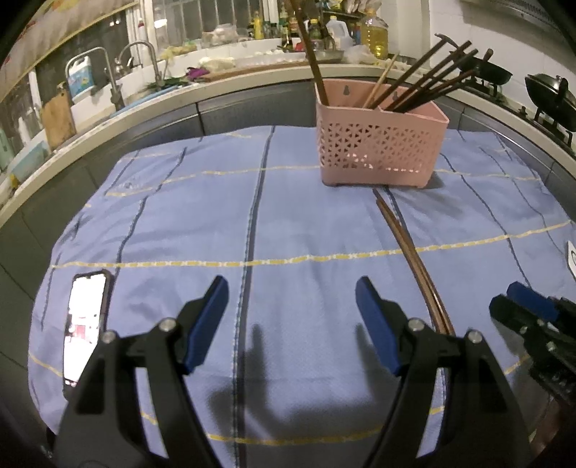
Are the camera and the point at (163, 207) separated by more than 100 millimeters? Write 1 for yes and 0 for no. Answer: 1
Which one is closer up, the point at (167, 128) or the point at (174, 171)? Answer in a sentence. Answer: From the camera's viewpoint, the closer of the point at (167, 128) and the point at (174, 171) is the point at (174, 171).
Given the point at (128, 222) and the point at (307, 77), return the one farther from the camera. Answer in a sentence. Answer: Between the point at (128, 222) and the point at (307, 77), the more distant from the lens is the point at (307, 77).
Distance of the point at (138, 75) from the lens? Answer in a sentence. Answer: Relative to the camera, the point at (138, 75) sits at a depth of 658 millimeters.
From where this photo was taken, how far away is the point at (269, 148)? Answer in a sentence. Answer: As far as I can tell, the point at (269, 148) is 352 millimeters from the camera.
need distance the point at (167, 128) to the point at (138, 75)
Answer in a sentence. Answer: Measured in 3D, the distance from the point at (167, 128) to the point at (138, 75) is 590 millimeters.
